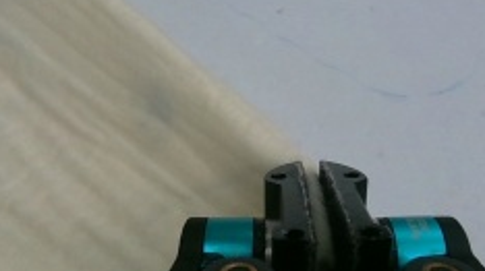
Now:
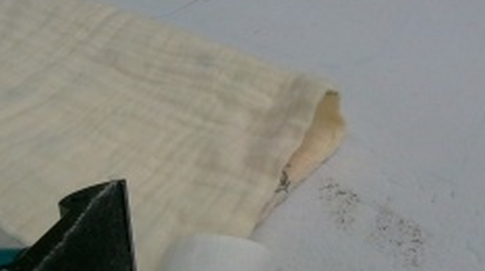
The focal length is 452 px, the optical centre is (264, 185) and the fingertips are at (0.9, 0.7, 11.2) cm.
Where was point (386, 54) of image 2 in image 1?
[480, 80]
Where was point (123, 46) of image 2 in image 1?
[30, 32]
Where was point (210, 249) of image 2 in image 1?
out of view
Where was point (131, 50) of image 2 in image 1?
[44, 48]
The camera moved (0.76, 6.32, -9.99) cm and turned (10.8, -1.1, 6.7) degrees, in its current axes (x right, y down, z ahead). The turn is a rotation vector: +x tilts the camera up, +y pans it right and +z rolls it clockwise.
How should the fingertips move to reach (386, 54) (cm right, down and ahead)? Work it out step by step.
Same point in image 1: (480, 80)
Lens distortion: small
Without the rotation = (480, 80) rotated by (-10.8, 1.1, -6.7) degrees = (475, 142)
Disparity in x = 475 − 386 = 89 px
Pixels from centre = 475 − 264 = 211 px
Depth = (focal length × move right − pixels from centre × move ahead) ÷ disparity = (452 × 0.76 − 211 × (-9.99)) ÷ 89 = (343.52 − (-2107.89)) ÷ 89 = 2451.41 ÷ 89 = 27.5 cm
Right of the camera = (x − centre x) × depth ÷ focal length = (386 − 264) × 27.5 ÷ 452 = 7.4 cm
Down from the camera = (y − centre y) × depth ÷ focal length = (54 − 185) × 27.5 ÷ 452 = -8.0 cm
Offset = (right, down, depth) − fingertips = (7.4, -8.0, 27.5) − (0.9, 0.7, 11.2) = (6.5, -8.7, 16.3) cm
Would closing now pinch that exact spot? no
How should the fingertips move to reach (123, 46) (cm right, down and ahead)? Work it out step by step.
Same point in image 1: (30, 32)
Lens distortion: small
Without the rotation = (30, 32) rotated by (-10.8, 1.1, -6.7) degrees = (39, 149)
Disparity in y = 149 − 46 = 103 px
Pixels from centre = 149 − 185 = -36 px
Depth = (focal length × move down − pixels from centre × move ahead) ÷ disparity = (452 × 6.32 − (-36) × (-9.99)) ÷ 103 = (2856.64 − 359.64) ÷ 103 = 2497 ÷ 103 = 24.2 cm
Right of the camera = (x − centre x) × depth ÷ focal length = (123 − 264) × 24.2 ÷ 452 = -7.5 cm
Down from the camera = (y − centre y) × depth ÷ focal length = (46 − 185) × 24.2 ÷ 452 = -7.4 cm
Offset = (right, down, depth) − fingertips = (-7.5, -7.4, 24.2) − (0.9, 0.7, 11.2) = (-8.4, -8.1, 13.0) cm
Would closing now pinch that exact spot? no
